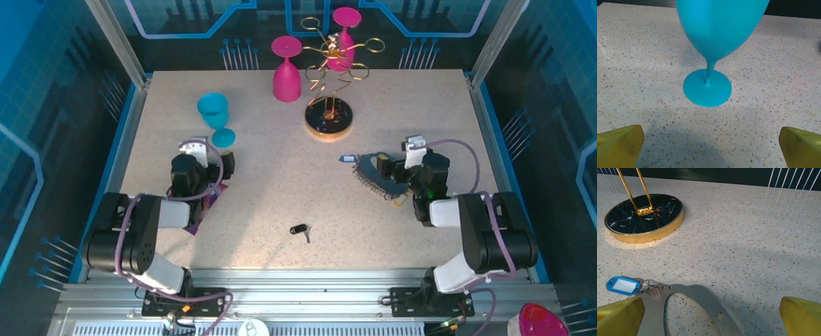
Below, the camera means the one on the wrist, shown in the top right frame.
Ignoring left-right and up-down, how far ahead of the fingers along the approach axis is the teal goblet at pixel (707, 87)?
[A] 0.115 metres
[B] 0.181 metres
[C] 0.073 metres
[A] 0.115 metres

